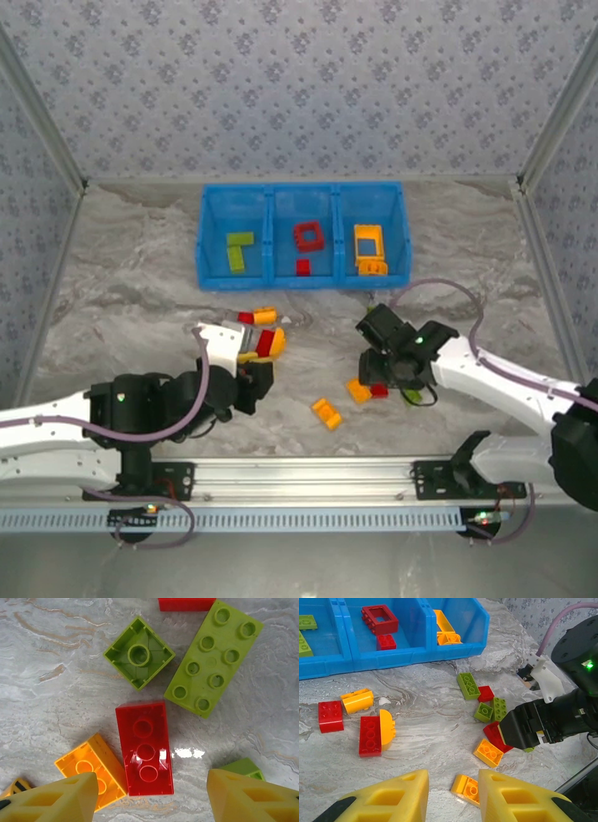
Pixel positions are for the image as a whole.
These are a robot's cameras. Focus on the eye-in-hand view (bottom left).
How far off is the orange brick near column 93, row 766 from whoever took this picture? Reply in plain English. 0.127 m.
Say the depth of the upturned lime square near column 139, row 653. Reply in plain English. The upturned lime square near column 139, row 653 sits about 0.117 m away.
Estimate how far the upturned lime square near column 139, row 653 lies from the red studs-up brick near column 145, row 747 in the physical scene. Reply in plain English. Approximately 0.062 m.
